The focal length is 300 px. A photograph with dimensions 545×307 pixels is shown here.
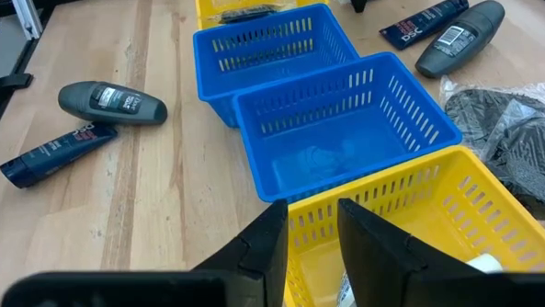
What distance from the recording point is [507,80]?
307 millimetres

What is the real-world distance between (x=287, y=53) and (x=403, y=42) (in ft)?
0.465

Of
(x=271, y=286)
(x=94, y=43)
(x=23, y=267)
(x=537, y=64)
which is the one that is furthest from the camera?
(x=94, y=43)

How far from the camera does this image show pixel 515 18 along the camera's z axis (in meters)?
0.367

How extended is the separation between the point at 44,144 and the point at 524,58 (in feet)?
1.729

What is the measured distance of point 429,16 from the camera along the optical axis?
0.365m

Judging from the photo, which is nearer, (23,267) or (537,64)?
(23,267)

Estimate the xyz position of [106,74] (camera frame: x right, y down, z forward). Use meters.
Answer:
(-0.226, -0.107, 0.412)

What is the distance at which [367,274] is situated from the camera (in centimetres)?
7.5

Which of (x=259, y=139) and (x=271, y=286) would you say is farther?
(x=259, y=139)

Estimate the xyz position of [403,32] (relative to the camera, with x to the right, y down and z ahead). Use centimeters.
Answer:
(16.4, -15.0, 36.4)

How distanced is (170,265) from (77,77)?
0.322m

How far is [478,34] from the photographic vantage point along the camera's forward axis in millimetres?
308

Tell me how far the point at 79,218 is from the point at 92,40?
1.056 feet

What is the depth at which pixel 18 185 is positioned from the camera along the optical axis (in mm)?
294

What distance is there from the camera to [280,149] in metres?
0.291

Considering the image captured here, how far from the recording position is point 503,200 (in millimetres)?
179

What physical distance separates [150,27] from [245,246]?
49.6 centimetres

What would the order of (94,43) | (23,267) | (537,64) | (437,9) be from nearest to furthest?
(23,267) → (537,64) → (437,9) → (94,43)

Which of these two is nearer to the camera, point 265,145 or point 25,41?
point 265,145

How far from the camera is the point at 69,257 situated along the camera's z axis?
0.256 meters

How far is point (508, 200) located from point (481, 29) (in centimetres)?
22.3

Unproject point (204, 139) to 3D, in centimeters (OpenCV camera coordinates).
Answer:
(-7.1, -1.5, 31.6)
